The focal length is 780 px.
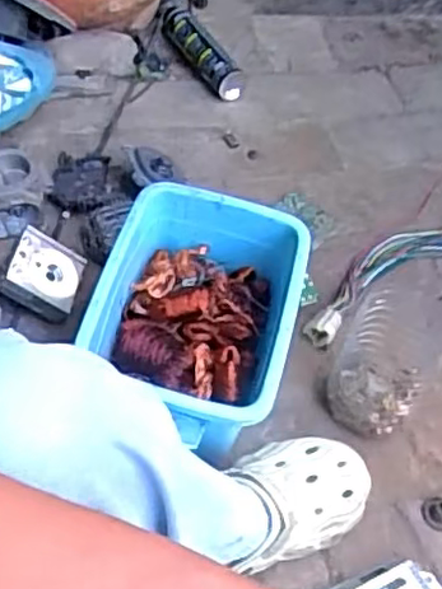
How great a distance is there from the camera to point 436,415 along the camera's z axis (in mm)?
911

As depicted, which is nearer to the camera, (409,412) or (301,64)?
(409,412)

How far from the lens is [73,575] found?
267 millimetres

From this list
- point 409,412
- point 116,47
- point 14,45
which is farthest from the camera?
point 116,47

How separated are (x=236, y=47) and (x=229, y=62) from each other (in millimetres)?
79

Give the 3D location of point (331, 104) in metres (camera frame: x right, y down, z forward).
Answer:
(0.169, -0.295, 1.212)

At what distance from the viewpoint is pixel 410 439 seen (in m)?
0.891

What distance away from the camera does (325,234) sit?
3.441 feet

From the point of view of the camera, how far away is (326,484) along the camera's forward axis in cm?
79.1

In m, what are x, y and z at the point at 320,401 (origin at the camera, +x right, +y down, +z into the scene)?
(0.113, 0.123, 0.926)

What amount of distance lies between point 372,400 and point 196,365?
0.195 m

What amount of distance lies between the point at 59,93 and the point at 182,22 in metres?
0.252

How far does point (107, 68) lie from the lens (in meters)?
1.189

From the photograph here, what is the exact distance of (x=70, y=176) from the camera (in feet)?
3.467

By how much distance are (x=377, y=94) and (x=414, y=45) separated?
141mm

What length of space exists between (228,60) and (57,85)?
0.865 ft

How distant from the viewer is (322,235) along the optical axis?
1.048 meters

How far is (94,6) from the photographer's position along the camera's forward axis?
115.1cm

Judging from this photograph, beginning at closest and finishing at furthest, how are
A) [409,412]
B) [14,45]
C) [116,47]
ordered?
1. [409,412]
2. [14,45]
3. [116,47]

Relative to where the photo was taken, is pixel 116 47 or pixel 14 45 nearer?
pixel 14 45

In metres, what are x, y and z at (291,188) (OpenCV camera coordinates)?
(0.096, -0.149, 1.095)

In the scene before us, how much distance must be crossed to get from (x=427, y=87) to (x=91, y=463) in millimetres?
1040

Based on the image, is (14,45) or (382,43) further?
(382,43)
